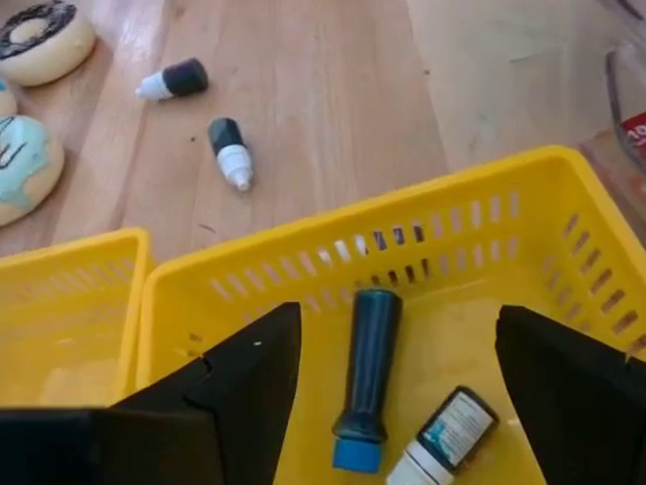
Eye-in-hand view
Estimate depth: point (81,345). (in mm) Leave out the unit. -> 220
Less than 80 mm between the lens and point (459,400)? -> No.
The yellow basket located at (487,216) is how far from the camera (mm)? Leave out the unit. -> 151
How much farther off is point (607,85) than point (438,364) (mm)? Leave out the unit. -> 45
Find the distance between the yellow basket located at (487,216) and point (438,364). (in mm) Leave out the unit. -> 60
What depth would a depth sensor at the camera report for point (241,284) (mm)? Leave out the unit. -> 165
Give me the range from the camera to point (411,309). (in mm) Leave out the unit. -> 179
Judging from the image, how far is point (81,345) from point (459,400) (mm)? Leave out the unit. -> 181
